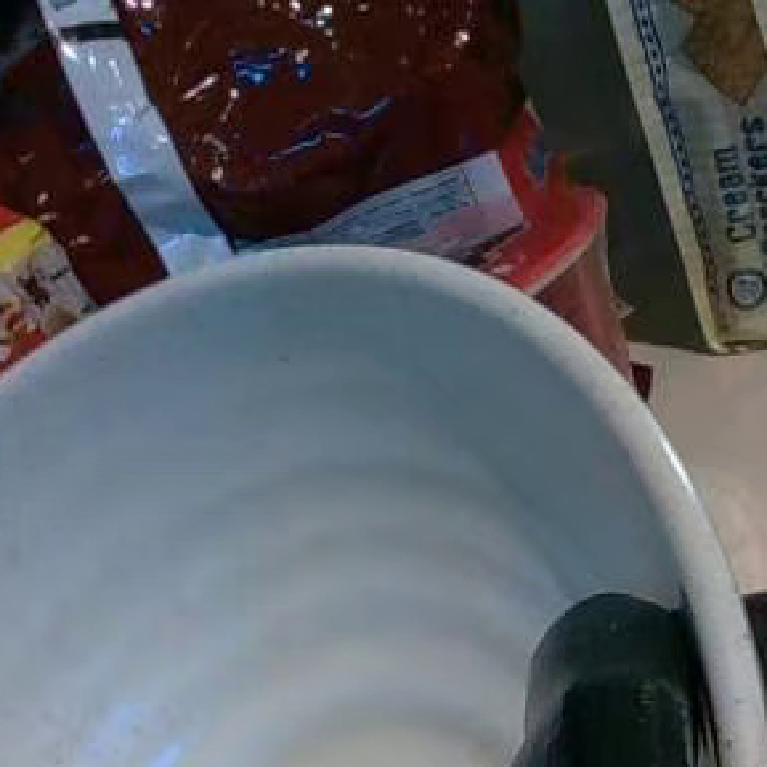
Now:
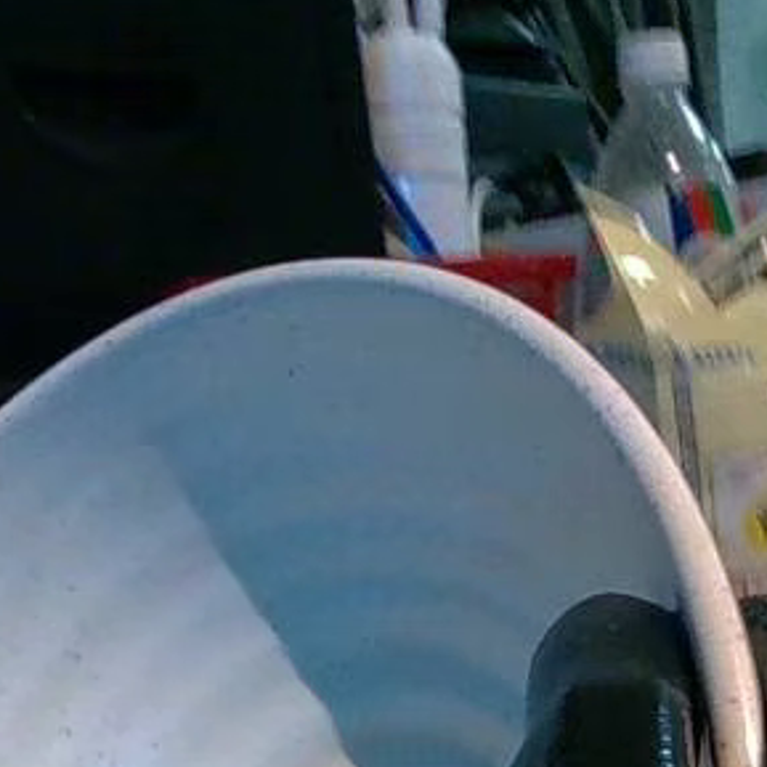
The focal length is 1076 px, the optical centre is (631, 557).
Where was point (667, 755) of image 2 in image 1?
on the gripper
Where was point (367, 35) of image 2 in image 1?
out of view
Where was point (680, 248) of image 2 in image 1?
out of view
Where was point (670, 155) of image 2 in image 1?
out of view
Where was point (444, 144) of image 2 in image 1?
out of view
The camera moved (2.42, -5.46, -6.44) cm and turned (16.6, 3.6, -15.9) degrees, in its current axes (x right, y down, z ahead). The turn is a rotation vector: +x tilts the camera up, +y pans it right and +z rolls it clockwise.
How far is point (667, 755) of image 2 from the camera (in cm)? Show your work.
Match in image 1: it moves with the camera, so can't triangulate
Estimated depth ≈ 6.9 cm
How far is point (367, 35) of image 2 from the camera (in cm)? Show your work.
Match in image 1: out of view, so can't triangulate
Estimated depth ≈ 54.0 cm
